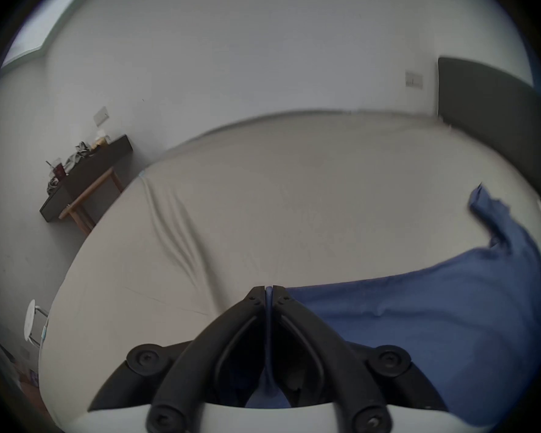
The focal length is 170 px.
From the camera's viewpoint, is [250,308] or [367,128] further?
[367,128]

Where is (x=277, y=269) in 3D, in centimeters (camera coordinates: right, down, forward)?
(0.9, 6.8, 21.4)

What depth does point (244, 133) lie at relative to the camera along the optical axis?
29.52 inches

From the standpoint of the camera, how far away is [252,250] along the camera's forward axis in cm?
24.3

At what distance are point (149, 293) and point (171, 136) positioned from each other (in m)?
1.066

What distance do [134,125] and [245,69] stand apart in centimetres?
82.3

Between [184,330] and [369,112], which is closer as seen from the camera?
[184,330]

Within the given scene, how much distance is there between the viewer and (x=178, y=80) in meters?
0.697

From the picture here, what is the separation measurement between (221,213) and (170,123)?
967 millimetres

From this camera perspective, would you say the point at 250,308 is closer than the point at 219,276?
Yes

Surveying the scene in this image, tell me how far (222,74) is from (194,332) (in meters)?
1.082

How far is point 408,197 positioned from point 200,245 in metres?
0.382

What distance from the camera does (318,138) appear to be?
527 mm

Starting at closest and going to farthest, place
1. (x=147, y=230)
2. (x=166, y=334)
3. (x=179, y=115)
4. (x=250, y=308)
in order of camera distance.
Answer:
1. (x=250, y=308)
2. (x=166, y=334)
3. (x=147, y=230)
4. (x=179, y=115)

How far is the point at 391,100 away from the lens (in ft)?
2.529

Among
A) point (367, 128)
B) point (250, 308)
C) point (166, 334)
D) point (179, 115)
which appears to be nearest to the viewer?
point (250, 308)

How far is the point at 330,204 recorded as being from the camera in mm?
283

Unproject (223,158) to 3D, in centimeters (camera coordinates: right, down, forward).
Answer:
(-15.7, -19.4, 54.4)

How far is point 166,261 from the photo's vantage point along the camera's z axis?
0.253 meters

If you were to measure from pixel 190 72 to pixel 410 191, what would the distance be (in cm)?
112.7

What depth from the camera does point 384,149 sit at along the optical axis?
406 mm

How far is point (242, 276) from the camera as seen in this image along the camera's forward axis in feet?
0.706

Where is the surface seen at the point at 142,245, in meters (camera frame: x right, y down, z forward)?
(-0.268, 0.061, 0.298)
